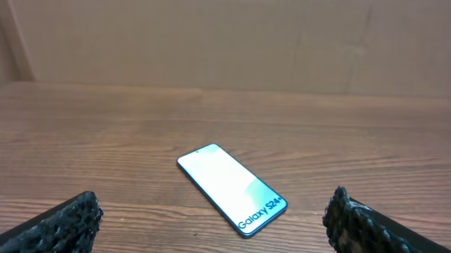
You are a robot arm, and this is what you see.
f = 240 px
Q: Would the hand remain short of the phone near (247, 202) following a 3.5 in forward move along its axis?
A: Yes.
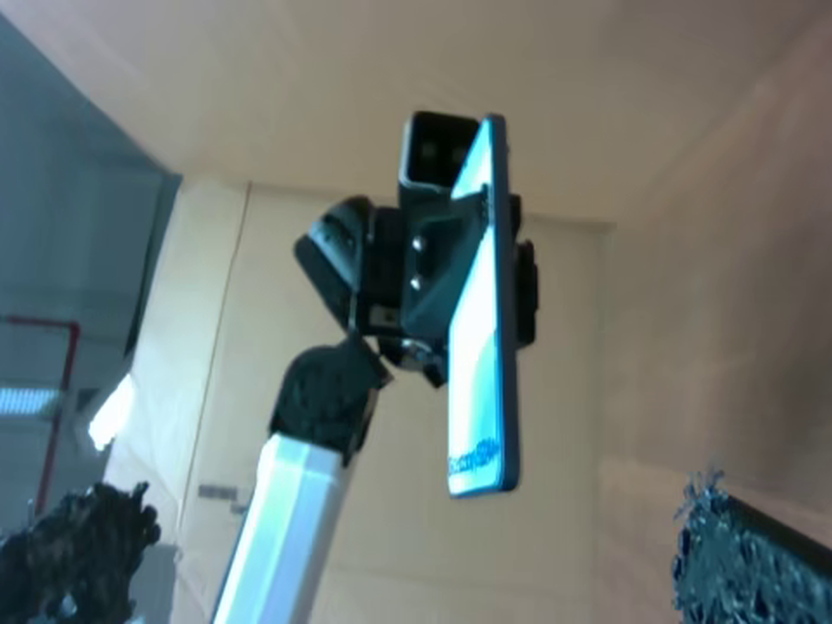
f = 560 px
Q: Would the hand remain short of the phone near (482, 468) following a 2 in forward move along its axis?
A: Yes.
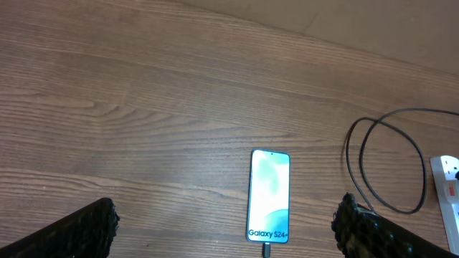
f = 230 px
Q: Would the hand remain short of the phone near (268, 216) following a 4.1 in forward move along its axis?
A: Yes.
